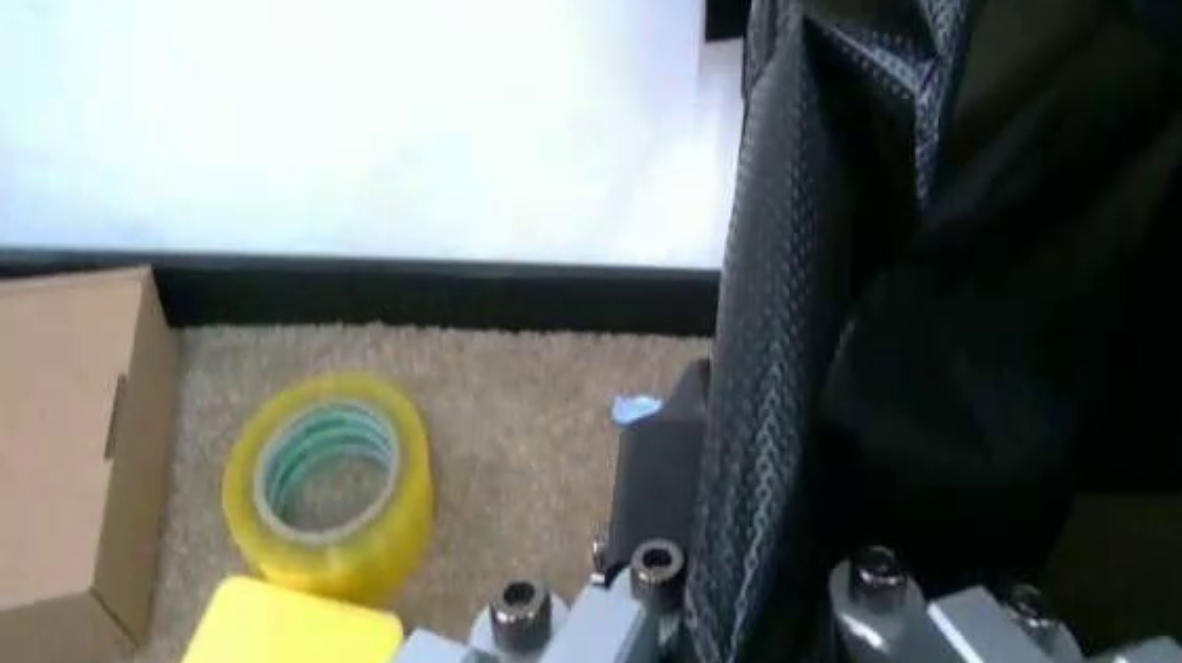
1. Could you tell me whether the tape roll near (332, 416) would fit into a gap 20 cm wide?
yes
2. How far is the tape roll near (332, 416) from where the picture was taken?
about 47.5 cm
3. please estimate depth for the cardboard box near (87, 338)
about 43.2 cm
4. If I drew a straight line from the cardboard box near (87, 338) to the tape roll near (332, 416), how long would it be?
about 15.0 cm
